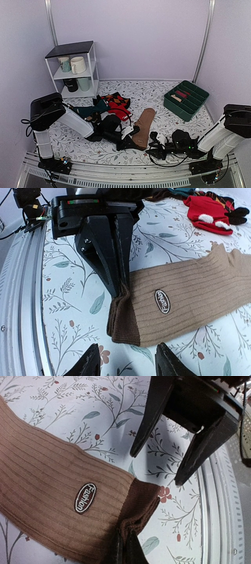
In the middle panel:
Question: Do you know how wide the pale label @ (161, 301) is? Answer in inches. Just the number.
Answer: 0.5

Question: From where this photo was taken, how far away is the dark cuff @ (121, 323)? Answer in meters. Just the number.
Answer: 0.112

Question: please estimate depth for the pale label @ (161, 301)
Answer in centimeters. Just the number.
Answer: 13.2

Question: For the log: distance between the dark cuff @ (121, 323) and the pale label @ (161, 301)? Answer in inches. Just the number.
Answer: 1.9

